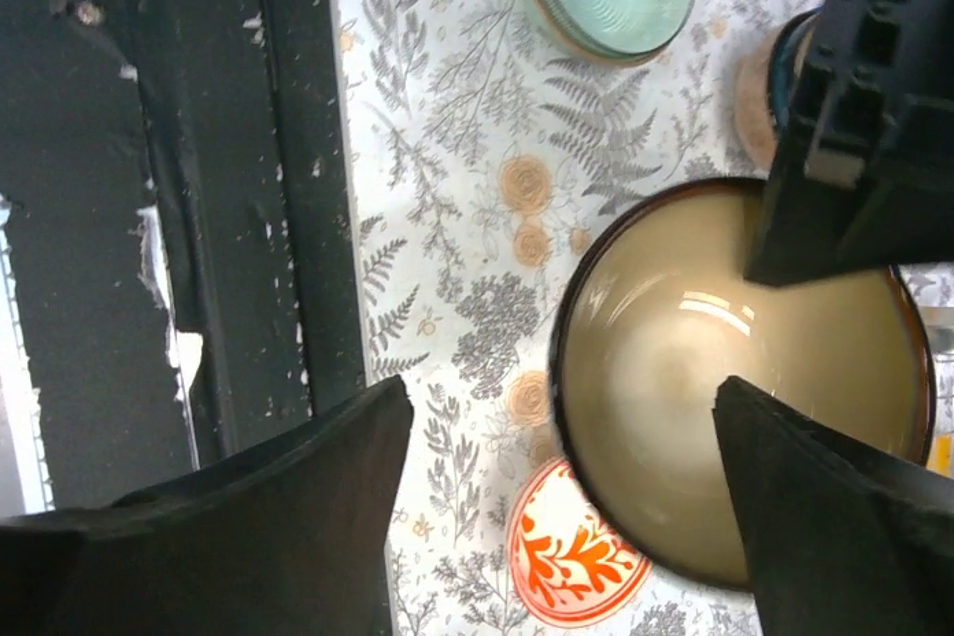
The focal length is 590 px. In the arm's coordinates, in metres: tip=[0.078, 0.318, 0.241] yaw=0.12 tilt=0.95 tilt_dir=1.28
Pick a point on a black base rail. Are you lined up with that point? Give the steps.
Black base rail: at (182, 184)
Spot straight below the gripper: (369, 334)
Gap right in the image: about -0.093 m
Gap up in the image: about 0.081 m
Image right, in the arm's axes = (cos(yaw), sin(yaw)) = (cos(0.12), sin(0.12)) = (0.993, 0.120)
Image up, in the arm's axes = (-sin(yaw), cos(yaw)) = (-0.120, 0.993)
Move = gap right * image right + gap up * image up = -0.093 * (0.993, 0.120) + 0.081 * (-0.120, 0.993) = (-0.102, 0.069) m
New position = tip + move = (0.078, 0.318) + (-0.102, 0.069) = (-0.024, 0.387) m
Length of the move = sqrt((-0.102)^2 + 0.069^2) = 0.123 m
Lined up (within 0.02 m)? 0.123 >= 0.02, so no
